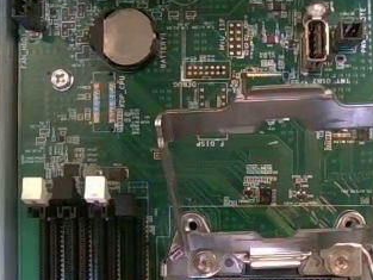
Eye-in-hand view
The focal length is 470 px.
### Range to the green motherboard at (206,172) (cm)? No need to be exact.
17

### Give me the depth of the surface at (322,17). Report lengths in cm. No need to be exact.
16

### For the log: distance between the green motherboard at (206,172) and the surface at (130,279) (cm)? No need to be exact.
5

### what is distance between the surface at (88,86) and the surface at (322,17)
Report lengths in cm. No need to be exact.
9

